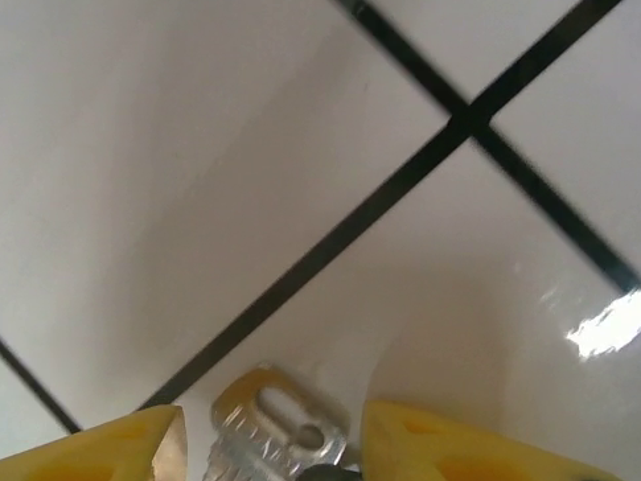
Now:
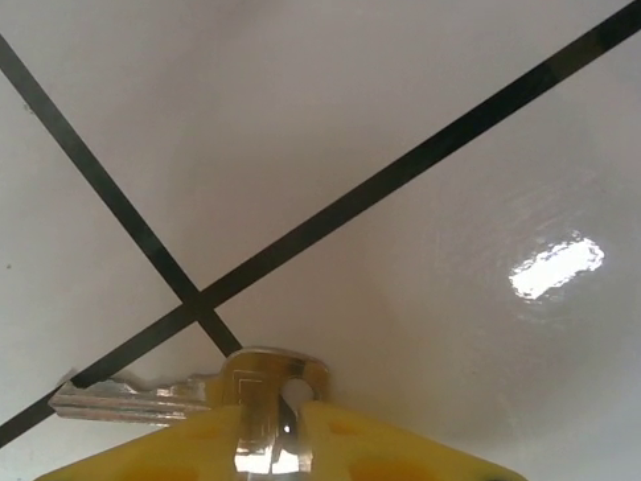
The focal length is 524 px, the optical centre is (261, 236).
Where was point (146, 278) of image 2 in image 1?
[58, 430]
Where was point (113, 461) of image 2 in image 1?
on the gripper
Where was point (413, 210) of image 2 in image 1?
[238, 369]
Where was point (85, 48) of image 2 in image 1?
out of view
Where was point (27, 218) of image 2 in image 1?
out of view
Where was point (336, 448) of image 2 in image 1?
on the gripper
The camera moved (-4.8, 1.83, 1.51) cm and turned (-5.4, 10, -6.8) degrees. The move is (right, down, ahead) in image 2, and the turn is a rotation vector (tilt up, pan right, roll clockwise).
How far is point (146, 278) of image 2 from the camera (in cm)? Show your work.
Match in image 1: (58, 430)
Lens distortion: small
With the camera's turn undone = (58, 430) rotated by (5.4, -10, 6.8) degrees = (-69, 358)
Parallax in x = -69 - 146 = -215 px
Pixels from centre = -69 - 261 = -330 px
Depth = (focal length * move right - pixels from centre * move ahead) / parallax = (524 * (-4.8) - (-330) * 1.51) / (-215) = (-2515.2 - (-498.3)) / (-215) = -2016.9 / (-215) = 9.4 cm
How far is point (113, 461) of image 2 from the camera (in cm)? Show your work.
Match in image 1: it moves with the camera, so can't triangulate
Depth by eye ~ 7.0 cm
